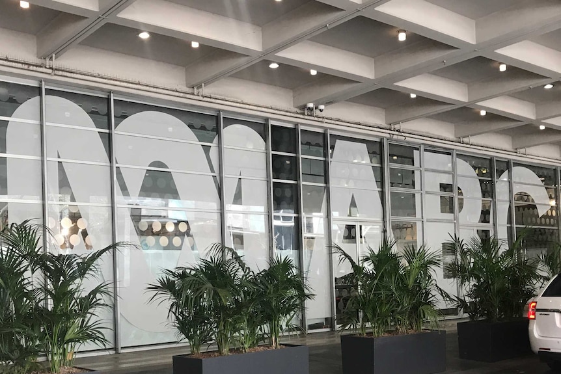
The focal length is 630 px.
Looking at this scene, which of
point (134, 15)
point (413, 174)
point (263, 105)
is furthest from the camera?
point (413, 174)

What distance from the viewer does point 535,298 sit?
7238mm

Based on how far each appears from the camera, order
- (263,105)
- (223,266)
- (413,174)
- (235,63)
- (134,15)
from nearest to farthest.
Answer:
(223,266) < (134,15) < (235,63) < (263,105) < (413,174)

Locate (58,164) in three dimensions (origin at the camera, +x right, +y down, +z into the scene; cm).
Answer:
(-330, -34, 943)

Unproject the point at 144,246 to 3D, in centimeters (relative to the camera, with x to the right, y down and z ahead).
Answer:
(-219, 95, 1023)

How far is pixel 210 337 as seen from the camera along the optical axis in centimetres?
595

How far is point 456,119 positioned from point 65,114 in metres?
9.00

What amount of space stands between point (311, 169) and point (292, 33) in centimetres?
424

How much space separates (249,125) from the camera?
464 inches

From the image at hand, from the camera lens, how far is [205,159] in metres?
11.1

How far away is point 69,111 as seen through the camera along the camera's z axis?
965cm

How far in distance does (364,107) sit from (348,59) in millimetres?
3166

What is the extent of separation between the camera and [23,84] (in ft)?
30.2

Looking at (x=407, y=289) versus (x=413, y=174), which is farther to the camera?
(x=413, y=174)

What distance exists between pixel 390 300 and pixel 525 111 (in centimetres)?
808

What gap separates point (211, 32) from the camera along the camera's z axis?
347 inches

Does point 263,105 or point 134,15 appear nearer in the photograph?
point 134,15

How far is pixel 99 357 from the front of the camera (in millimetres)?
9273

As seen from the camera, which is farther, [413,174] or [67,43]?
[413,174]

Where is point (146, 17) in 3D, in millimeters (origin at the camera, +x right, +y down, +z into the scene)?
(-1733, -2201, 8227)

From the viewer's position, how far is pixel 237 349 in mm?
6043

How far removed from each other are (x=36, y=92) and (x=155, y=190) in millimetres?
2393

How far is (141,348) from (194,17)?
5.12 meters
